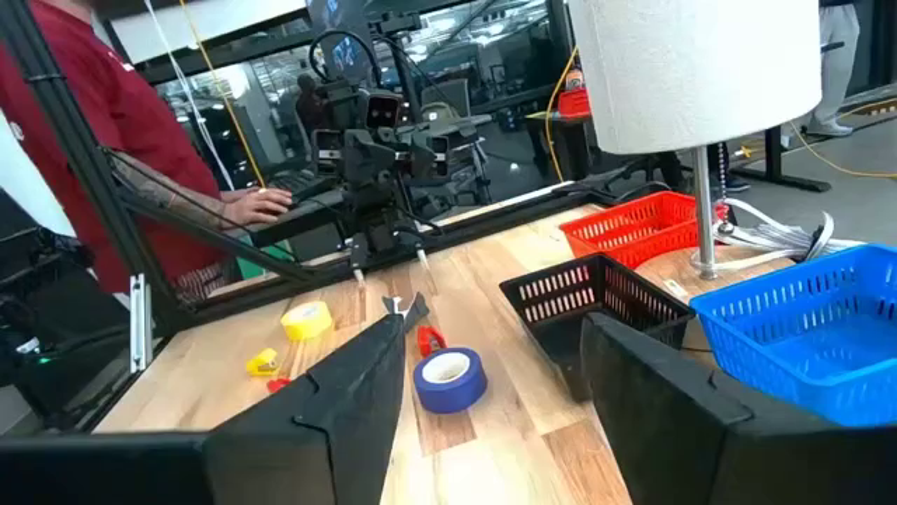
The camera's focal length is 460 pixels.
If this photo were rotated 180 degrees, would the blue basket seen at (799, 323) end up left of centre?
Yes

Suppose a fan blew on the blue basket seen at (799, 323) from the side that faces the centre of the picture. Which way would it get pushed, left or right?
Right

